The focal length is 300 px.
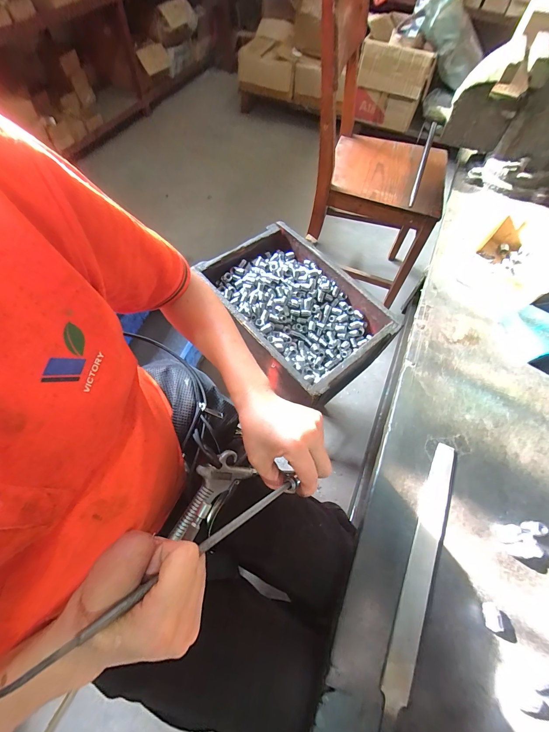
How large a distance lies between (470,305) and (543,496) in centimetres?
29.3

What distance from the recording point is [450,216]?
2.067 feet

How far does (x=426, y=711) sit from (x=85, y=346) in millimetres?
423

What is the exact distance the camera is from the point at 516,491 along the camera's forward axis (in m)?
0.36

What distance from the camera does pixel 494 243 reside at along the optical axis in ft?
1.90

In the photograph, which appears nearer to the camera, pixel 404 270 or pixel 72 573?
pixel 72 573

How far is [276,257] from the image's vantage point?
64.4cm

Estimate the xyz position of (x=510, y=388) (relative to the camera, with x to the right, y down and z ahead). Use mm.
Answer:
(339, 33, 425)

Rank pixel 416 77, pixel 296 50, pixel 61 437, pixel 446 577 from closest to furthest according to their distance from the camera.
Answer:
1. pixel 61 437
2. pixel 446 577
3. pixel 416 77
4. pixel 296 50

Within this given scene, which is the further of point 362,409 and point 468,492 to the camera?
point 362,409

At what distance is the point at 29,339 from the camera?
182 millimetres

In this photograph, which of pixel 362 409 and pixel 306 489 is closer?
pixel 306 489

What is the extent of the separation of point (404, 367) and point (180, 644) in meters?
0.40

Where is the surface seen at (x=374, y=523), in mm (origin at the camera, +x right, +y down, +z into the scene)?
(114, 179, 336)

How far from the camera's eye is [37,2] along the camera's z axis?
1258 millimetres

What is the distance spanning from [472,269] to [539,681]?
1.665 feet

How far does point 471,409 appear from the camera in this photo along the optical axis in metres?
0.41

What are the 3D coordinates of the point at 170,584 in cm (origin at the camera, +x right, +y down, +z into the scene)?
(-6.3, 13.2, 17.9)

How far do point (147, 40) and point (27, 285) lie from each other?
8.455ft

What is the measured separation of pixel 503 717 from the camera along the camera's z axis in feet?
0.86

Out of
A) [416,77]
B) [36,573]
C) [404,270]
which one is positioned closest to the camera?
[36,573]

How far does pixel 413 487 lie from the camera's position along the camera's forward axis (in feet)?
1.16

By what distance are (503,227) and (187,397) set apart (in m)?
0.64
